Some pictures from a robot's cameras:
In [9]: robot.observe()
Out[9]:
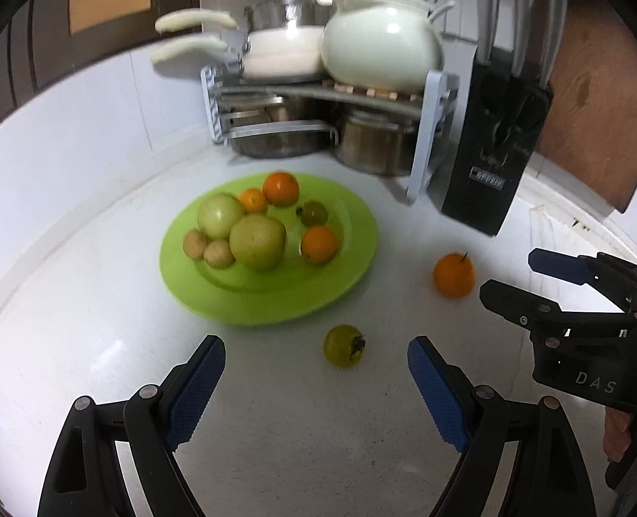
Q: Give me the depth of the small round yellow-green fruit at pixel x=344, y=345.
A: The small round yellow-green fruit at pixel x=344, y=345 lies at roughly 6.5 inches from the camera.
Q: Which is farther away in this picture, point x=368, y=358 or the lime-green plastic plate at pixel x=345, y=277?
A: Between point x=368, y=358 and the lime-green plastic plate at pixel x=345, y=277, the greater distance from the camera belongs to the lime-green plastic plate at pixel x=345, y=277.
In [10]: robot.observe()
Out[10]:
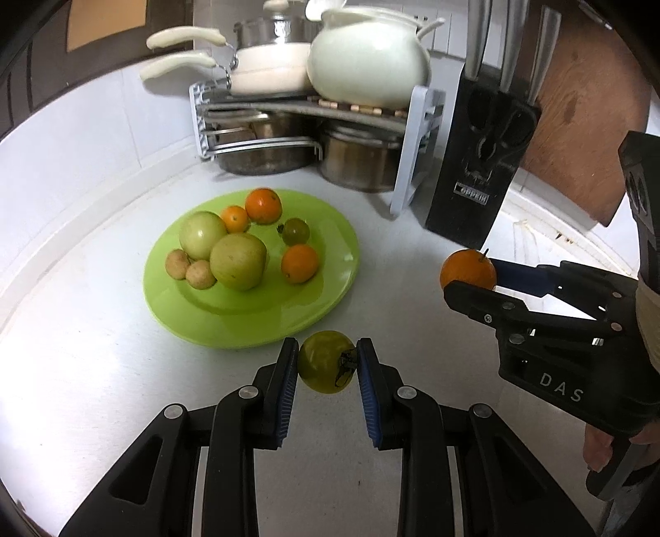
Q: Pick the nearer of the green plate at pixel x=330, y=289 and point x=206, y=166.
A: Of the green plate at pixel x=330, y=289 and point x=206, y=166, the one in front from the camera's view is the green plate at pixel x=330, y=289.
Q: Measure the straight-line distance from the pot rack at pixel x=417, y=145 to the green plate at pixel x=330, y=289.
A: Between the pot rack at pixel x=417, y=145 and the green plate at pixel x=330, y=289, the distance is 6.9 inches.
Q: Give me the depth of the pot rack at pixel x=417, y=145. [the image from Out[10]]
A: The camera depth at the pot rack at pixel x=417, y=145 is 9.0 inches.
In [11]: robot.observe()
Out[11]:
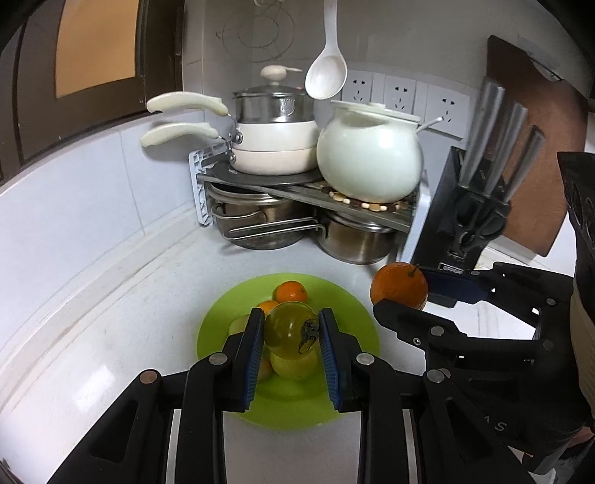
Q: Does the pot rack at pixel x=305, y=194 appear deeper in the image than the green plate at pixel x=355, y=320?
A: Yes.
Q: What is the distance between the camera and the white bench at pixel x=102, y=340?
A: The range from the camera to the white bench at pixel x=102, y=340 is 9.3 inches.
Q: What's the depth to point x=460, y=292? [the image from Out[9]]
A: Point x=460, y=292 has a depth from the camera of 8.0 inches.
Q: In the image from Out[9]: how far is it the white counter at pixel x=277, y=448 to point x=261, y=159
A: The distance from the white counter at pixel x=277, y=448 to point x=261, y=159 is 16.0 inches.
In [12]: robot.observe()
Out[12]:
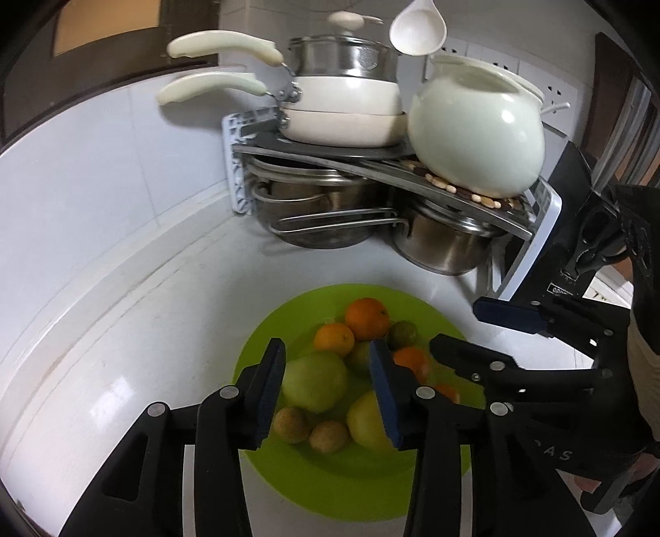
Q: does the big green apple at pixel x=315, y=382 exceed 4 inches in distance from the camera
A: Yes.
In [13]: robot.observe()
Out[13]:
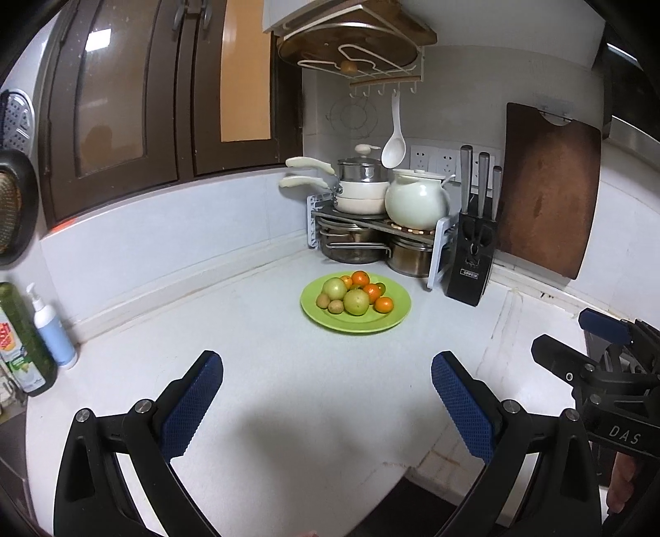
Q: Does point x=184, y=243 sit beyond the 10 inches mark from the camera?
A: Yes.
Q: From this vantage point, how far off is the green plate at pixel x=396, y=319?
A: The camera sees the green plate at pixel x=396, y=319 at a depth of 17.6 inches.
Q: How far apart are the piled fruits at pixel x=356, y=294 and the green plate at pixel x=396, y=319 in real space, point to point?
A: The piled fruits at pixel x=356, y=294 and the green plate at pixel x=396, y=319 are 3.4 inches apart.
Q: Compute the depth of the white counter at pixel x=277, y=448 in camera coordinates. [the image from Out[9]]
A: Relative to the camera, the white counter at pixel x=277, y=448 sits at a depth of 5.3 inches.
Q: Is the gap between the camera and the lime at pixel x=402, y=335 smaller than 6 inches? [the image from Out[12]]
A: No.
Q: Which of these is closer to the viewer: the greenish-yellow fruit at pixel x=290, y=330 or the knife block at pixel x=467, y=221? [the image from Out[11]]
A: Looking at the greenish-yellow fruit at pixel x=290, y=330 and the knife block at pixel x=467, y=221, the camera sits closer to the greenish-yellow fruit.
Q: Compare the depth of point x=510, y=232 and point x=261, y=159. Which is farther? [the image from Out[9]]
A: Checking point x=510, y=232 against point x=261, y=159, the farther from the camera turns out to be point x=261, y=159.
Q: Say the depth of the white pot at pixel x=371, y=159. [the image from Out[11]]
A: The photo places the white pot at pixel x=371, y=159 at a depth of 10.3 inches.
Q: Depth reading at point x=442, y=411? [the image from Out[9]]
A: The camera depth at point x=442, y=411 is 2.8 inches.
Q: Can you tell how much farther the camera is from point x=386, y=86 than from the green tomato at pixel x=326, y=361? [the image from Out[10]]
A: Relative to the camera, point x=386, y=86 is deeper than the green tomato at pixel x=326, y=361 by 4.0 inches.
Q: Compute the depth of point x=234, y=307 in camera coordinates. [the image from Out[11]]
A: The camera is separated from point x=234, y=307 by 11.9 inches.
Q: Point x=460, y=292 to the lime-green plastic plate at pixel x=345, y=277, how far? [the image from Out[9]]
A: Point x=460, y=292 and the lime-green plastic plate at pixel x=345, y=277 sit about 4.0 inches from each other.
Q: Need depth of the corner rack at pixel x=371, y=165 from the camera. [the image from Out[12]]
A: Along the camera's viewing axis, the corner rack at pixel x=371, y=165 is 9.6 inches out.
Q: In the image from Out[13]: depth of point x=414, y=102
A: The distance between the camera and point x=414, y=102 comes out to 22.5 inches.
